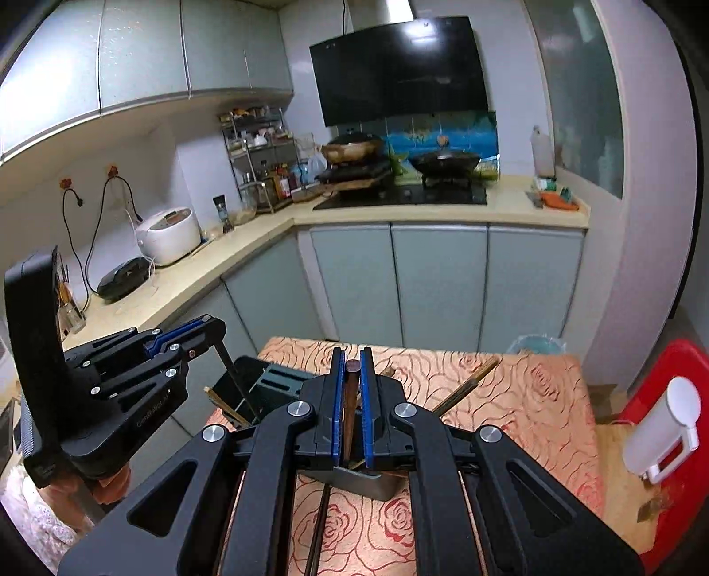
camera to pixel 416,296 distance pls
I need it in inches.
44.3in
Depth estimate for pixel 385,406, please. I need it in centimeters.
8.4cm
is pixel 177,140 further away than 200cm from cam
No
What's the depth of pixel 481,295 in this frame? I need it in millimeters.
992mm
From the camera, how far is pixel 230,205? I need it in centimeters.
126.3cm
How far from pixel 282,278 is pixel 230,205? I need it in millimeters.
522mm
